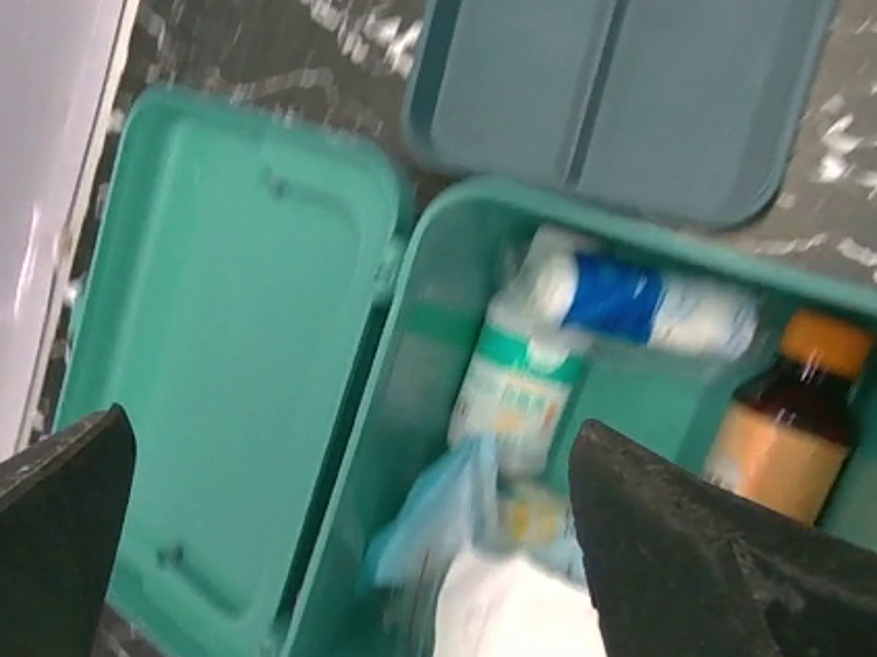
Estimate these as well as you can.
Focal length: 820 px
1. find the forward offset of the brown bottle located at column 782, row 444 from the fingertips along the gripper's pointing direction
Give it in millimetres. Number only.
76
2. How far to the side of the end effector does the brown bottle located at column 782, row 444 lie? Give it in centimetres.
right by 15.3
